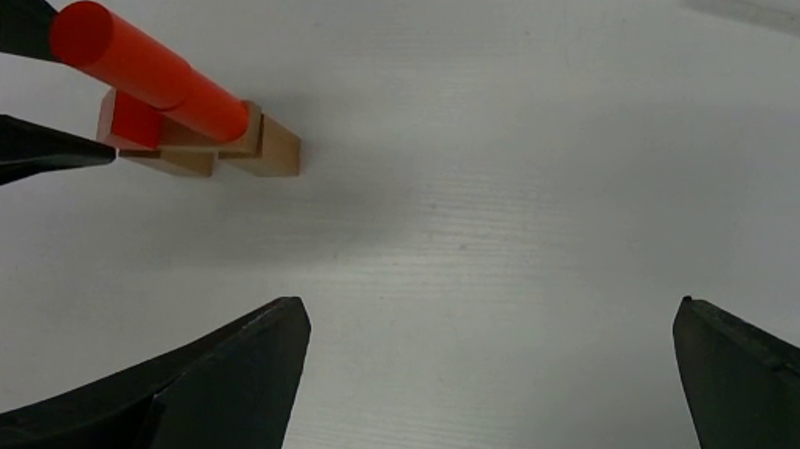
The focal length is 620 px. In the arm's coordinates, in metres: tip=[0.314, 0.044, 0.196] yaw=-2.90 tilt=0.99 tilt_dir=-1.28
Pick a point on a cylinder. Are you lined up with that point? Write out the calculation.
Cylinder: at (91, 40)
Spot straight below the gripper: (519, 309)
Offset right in the picture: about -0.139 m
Offset up in the picture: about 0.091 m
Picture right, in the arm's axes = (cos(yaw), sin(yaw)) = (cos(-2.90), sin(-2.90)) = (-0.971, -0.239)
Picture up, in the arm's axes = (-sin(yaw), cos(yaw)) = (0.239, -0.971)
Move = offset right * picture right + offset up * picture up = -0.139 * (-0.971, -0.239) + 0.091 * (0.239, -0.971) = (0.157, -0.055) m
Target = tip + move = (0.314, 0.044) + (0.157, -0.055) = (0.471, -0.011) m
Distance to move = sqrt(0.157^2 + (-0.055)^2) = 0.166 m
Lined up (within 0.02 m)? 0.166 >= 0.02, so no
